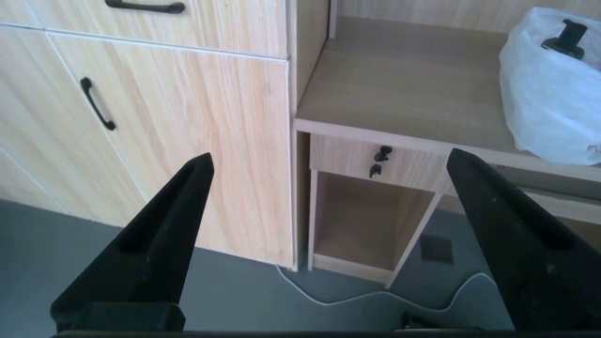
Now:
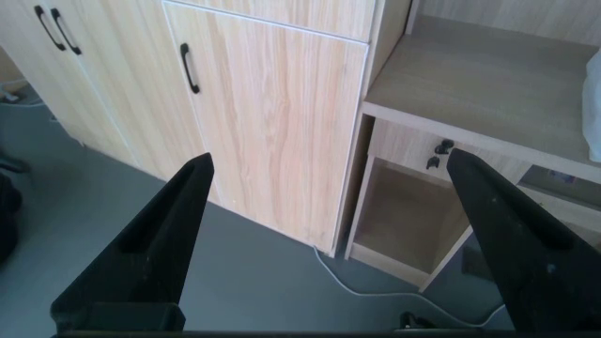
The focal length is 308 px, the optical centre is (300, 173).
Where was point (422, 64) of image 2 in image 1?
[349, 69]
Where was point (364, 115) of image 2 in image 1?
[298, 132]
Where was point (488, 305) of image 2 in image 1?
[451, 288]
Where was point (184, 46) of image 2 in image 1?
[85, 81]
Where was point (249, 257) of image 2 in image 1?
[208, 289]
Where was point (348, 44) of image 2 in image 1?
[267, 62]
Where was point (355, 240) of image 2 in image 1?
[315, 252]
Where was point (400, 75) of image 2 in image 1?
[329, 84]
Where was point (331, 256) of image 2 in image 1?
[295, 270]
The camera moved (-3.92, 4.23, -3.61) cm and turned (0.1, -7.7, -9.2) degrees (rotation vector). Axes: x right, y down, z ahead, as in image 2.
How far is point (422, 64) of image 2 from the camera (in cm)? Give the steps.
Match in image 1: (349, 69)
Lens distortion: small
Corrected for the turn = (349, 69) rotated by (-0.1, 7.7, 9.2) degrees = (409, 79)
Shift in y = 79 − 64 = 15 px
Pixels from centre = 79 − 173 = -94 px
Depth = (focal length × move down − pixels from centre × move ahead) ÷ shift = (308 × 4.23 − (-94) × (-3.61)) ÷ 15 = (1302.84 − 339.34) ÷ 15 = 963.5 ÷ 15 = 64.2 cm
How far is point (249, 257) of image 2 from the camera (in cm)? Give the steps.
Match in image 1: (208, 289)
Lens distortion: small
Corrected for the turn = (208, 289) rotated by (-0.1, 7.7, 9.2) degrees = (235, 273)
Shift in y = 273 − 257 = 16 px
Pixels from centre = 273 − 173 = 100 px
Depth = (focal length × move down − pixels from centre × move ahead) ÷ shift = (308 × 4.23 − 100 × (-3.61)) ÷ 16 = (1302.84 − (-361)) ÷ 16 = 1663.84 ÷ 16 = 104.0 cm
